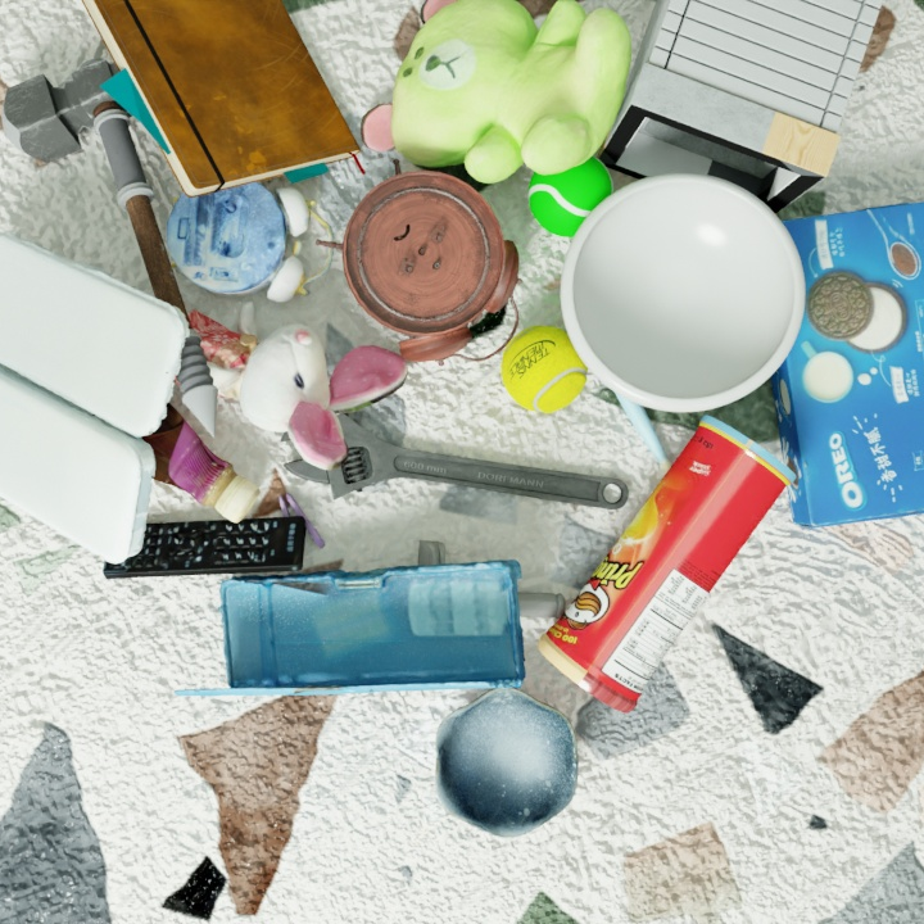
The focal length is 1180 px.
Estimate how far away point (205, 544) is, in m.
0.878
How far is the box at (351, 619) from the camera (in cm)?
82.7
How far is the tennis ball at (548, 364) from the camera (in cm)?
89.3
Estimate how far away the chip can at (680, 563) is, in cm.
87.4
